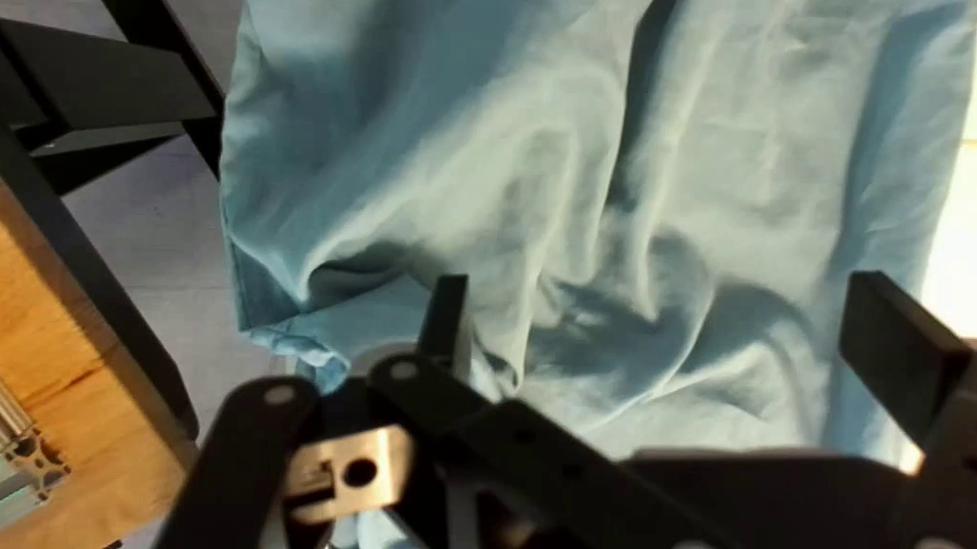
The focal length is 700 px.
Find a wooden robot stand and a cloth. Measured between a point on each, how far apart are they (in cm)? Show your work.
Wooden robot stand: at (62, 379), depth ~ 41.2 cm
Cloth: at (526, 113), depth ~ 27.5 cm
Difference in the image plane ~ 30.8 cm
Depth difference = 41.2 - 27.5 = 13.7 cm
Total distance = sqrt(difference in the image plane**2 + depth difference**2) = sqrt(30.8**2 + 13.7**2) = 33.7 cm
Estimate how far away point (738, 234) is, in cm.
34.2
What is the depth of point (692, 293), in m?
0.33
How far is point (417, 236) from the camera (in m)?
0.28
